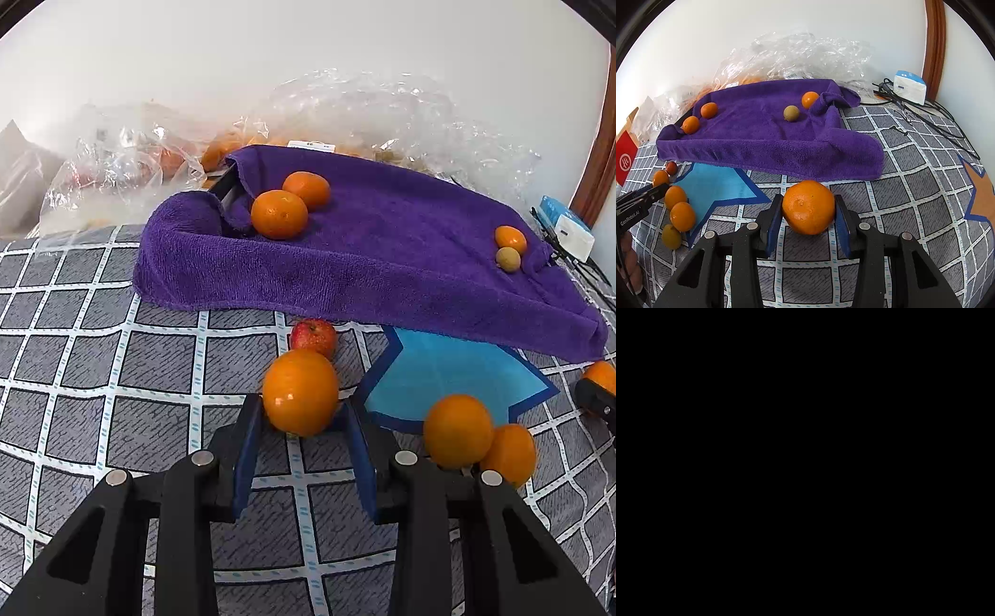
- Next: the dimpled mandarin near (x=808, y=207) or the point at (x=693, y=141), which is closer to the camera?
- The dimpled mandarin near (x=808, y=207).
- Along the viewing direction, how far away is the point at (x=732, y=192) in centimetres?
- Approx. 14.1 cm.
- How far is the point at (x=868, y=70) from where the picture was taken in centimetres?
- Approx. 37.3 cm.
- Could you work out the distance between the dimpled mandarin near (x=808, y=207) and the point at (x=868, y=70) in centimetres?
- Approx. 46.7 cm.
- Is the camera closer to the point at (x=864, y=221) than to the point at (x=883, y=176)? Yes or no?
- Yes.
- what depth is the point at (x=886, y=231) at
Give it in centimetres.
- Approx. 10.2 cm.
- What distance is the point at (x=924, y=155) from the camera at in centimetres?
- Approx. 13.9 cm.
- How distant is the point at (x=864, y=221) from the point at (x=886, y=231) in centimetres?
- Approx. 2.2 cm.
